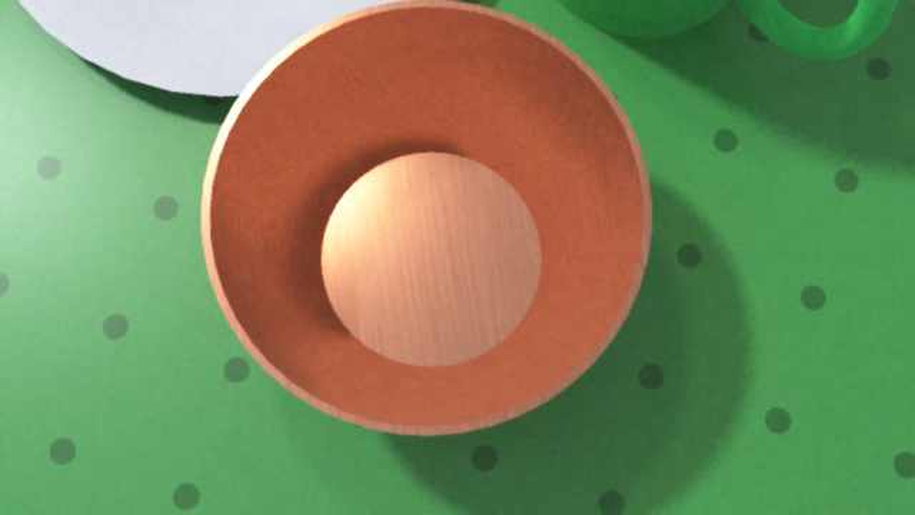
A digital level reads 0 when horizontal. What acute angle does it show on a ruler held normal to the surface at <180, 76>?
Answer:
75°
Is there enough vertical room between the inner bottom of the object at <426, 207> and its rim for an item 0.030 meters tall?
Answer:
yep
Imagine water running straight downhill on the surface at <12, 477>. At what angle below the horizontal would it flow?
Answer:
0°
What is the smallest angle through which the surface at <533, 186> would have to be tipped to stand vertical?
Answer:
23°
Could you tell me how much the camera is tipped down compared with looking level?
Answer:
77°
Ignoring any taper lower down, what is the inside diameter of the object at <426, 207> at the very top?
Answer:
0.119 meters
